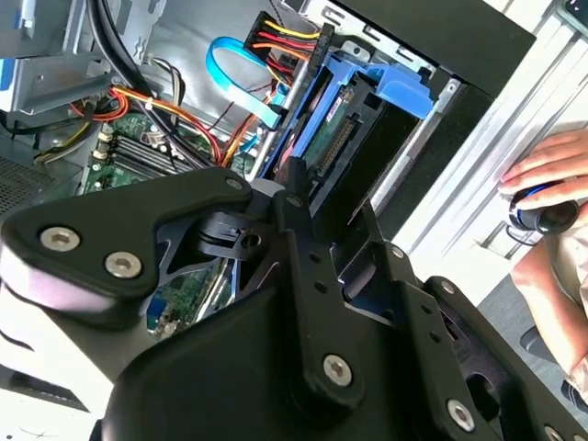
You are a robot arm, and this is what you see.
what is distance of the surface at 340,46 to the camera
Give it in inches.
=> Roughly 8.2 inches
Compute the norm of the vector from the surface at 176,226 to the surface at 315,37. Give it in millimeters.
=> Roughly 145 millimeters
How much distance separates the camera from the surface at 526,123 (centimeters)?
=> Roughly 38.8 centimeters
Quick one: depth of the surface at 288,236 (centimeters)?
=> Roughly 9.8 centimeters
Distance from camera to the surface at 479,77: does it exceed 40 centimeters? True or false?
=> False
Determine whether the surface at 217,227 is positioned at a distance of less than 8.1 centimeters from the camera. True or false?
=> False
